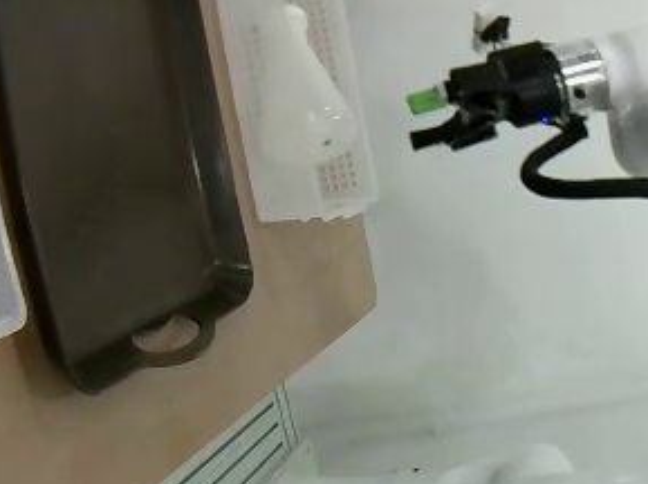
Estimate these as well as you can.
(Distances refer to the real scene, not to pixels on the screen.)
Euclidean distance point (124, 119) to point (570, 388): 1.38 m.
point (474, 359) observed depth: 1.81 m.
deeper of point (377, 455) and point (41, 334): Point (377, 455).
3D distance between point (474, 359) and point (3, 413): 1.47 m.
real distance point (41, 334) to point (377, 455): 1.51 m.
